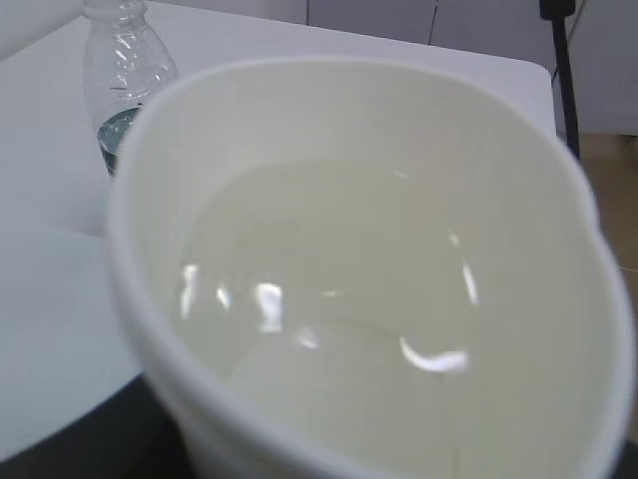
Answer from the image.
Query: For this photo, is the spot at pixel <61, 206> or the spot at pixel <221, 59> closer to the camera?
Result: the spot at pixel <61, 206>
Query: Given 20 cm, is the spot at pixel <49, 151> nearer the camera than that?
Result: no
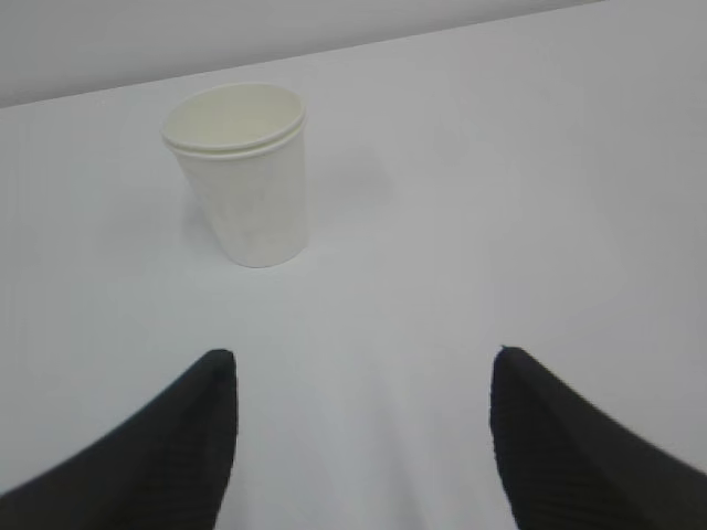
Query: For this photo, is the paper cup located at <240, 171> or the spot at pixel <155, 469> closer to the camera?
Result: the spot at pixel <155, 469>
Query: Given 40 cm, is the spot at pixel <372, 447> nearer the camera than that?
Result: yes
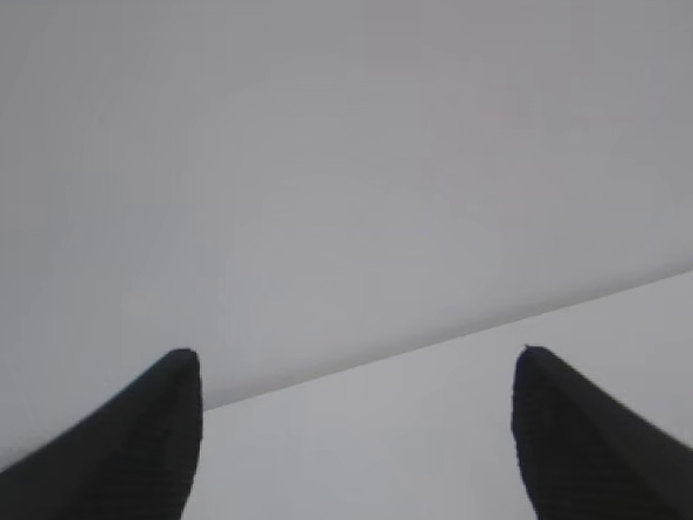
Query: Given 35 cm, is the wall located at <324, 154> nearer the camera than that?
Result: no
